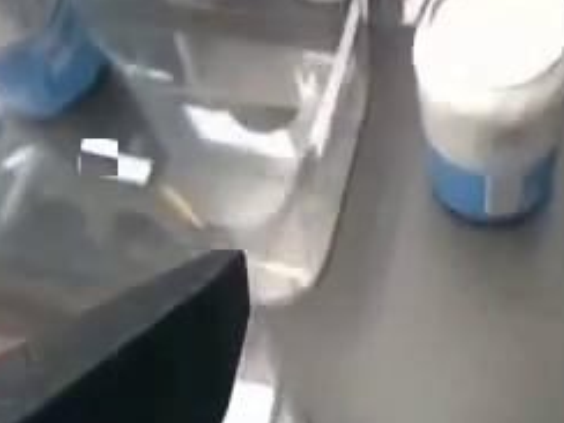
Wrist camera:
Which is further off, point [438, 84] or point [211, 144]? Answer: point [211, 144]
From the camera, how far is point [160, 3]? Spell it out. Answer: forty-seven centimetres
Tell me whether point [394, 158] is closer to the camera than point [442, 377]. True or false? Answer: false
What's the range from the camera to point [384, 347]? Spell it out. Answer: thirty-five centimetres
How much distance lies between point [394, 158] and point [530, 232], point to point? Spell it out. Answer: eight centimetres
Please compute the straight-line distance between point [160, 3] and point [211, 144]. Spell it out. Answer: eleven centimetres
How far back from the lens is point [530, 232]? Spell it out. Answer: thirty-six centimetres
How far is point [442, 377] away from point [438, 84]? Spell it out. Answer: fourteen centimetres
